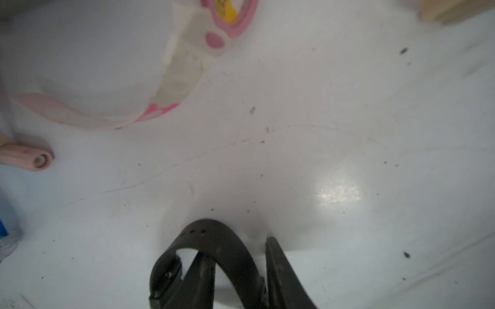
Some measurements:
Operator: Between the black watch at pixel column 214, row 241 and the dial at pixel column 164, row 278, which lies closer to the gripper fingers?
Robot: black watch
